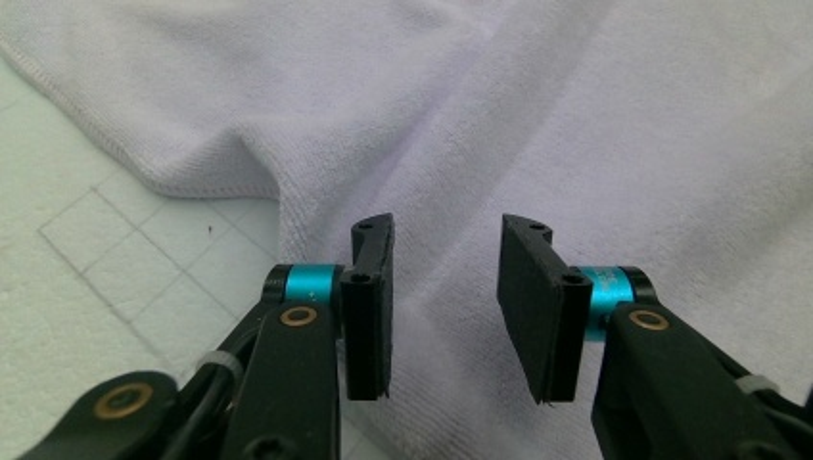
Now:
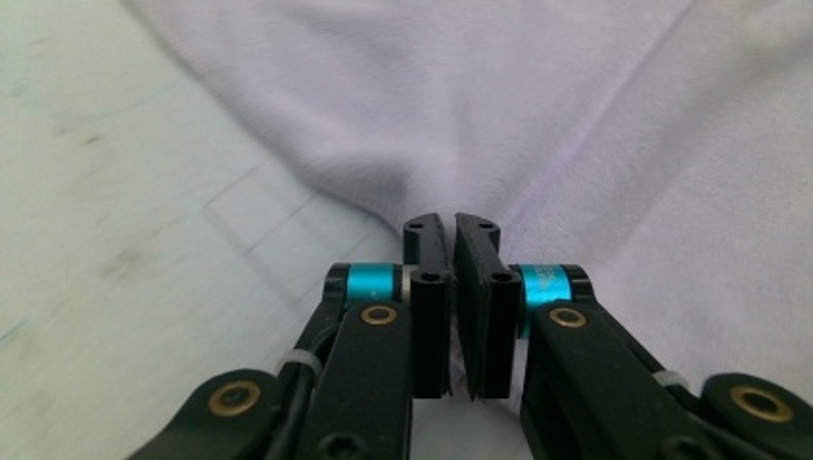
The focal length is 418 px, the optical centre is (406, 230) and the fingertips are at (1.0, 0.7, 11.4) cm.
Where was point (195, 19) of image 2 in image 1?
[42, 33]
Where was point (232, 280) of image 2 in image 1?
[63, 305]
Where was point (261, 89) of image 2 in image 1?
[108, 101]
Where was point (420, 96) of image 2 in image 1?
[274, 98]
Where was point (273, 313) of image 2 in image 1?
[105, 334]
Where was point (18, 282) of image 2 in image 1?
out of view
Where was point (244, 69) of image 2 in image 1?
[91, 82]
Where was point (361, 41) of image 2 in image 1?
[216, 44]
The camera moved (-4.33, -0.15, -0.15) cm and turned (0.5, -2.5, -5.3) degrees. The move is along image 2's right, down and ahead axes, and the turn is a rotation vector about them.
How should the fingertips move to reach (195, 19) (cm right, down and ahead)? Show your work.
In image 1: (42, 33)
Lens distortion: small
With the camera's turn undone = (42, 33) rotated by (-0.5, 2.5, 5.3) degrees = (93, 14)
Parallax in x = 93 − 195 = -102 px
Pixels from centre = 93 − 406 = -313 px
Depth = (focal length × move right − pixels from centre × move ahead) / parallax = (418 × (-4.33) − (-313) × (-0.15)) / (-102) = (-1809.94 − 46.95) / (-102) = -1856.89 / (-102) = 18.2 cm
Right of the camera ≈ -9.3 cm
Down from the camera ≈ -9.3 cm
Offset = (right, down, depth) − fingertips = (-9.3, -9.3, 18.2) − (1.0, 0.7, 11.4) = (-10.3, -10.0, 6.8) cm
Is that point where the fingertips would close? no
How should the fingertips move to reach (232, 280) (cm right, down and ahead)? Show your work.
In image 1: (63, 305)
Lens distortion: small
With the camera's turn undone = (63, 305) rotated by (-0.5, 2.5, 5.3) degrees = (87, 276)
Parallax in x = 87 − 232 = -145 px
Pixels from centre = 87 − 406 = -319 px
Depth = (focal length × move right − pixels from centre × move ahead) / parallax = (418 × (-4.33) − (-319) × (-0.15)) / (-145) = (-1809.94 − 47.85) / (-145) = -1857.79 / (-145) = 12.8 cm
Right of the camera = (x − centre x) × depth / focal length = (232 − 406) × 12.8 / 418 = -5.3 cm
Down from the camera = (y − centre y) × depth / focal length = (280 − 230) × 12.8 / 418 = 1.5 cm
Offset = (right, down, depth) − fingertips = (-5.3, 1.5, 12.8) − (1.0, 0.7, 11.4) = (-6.3, 0.8, 1.4) cm
Is that point where the fingertips would close? no
